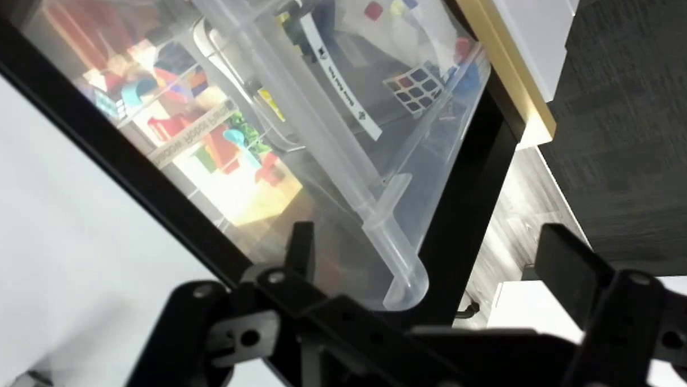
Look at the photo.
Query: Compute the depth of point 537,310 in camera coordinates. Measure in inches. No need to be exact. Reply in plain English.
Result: From the viewpoint of this photo, point 537,310 is 70 inches away.
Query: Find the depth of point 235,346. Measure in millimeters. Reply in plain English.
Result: In camera coordinates, point 235,346 has a depth of 113 millimeters.
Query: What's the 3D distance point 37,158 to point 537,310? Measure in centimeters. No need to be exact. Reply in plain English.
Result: Taking depth into account, point 37,158 and point 537,310 are 194 centimeters apart.
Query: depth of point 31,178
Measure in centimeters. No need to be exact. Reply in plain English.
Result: The range from the camera to point 31,178 is 18 centimeters.
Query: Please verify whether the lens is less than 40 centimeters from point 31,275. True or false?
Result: True.
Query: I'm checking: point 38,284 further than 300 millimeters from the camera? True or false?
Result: False.
